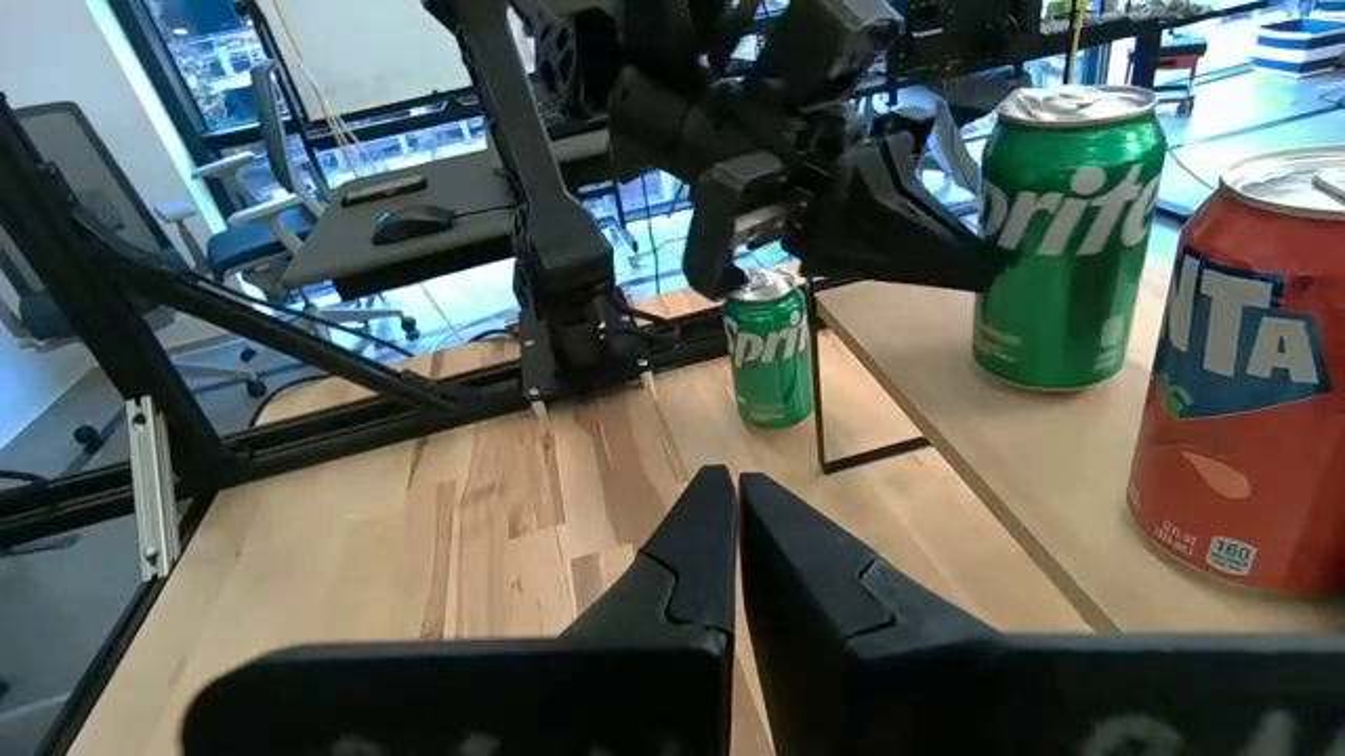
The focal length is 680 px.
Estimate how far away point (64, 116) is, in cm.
235.9
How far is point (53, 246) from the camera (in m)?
0.50
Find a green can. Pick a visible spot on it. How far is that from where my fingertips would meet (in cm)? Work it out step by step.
Where the fingertips would meet: at (751, 494), depth: about 10.9 cm
Green can: at (768, 305), depth: about 50.5 cm
Ahead = object depth - fingertip depth = 50.5 - 10.9 = 39.6 cm
Right of the fingertips: about 5.0 cm
Down from the fingertips: about -7.2 cm
Straight-line distance = sqrt(ahead^2 + right^2 + down^2) = sqrt(39.6^2 + 5.0^2 + (-7.2)^2) = 40.6 cm
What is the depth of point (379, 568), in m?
0.51
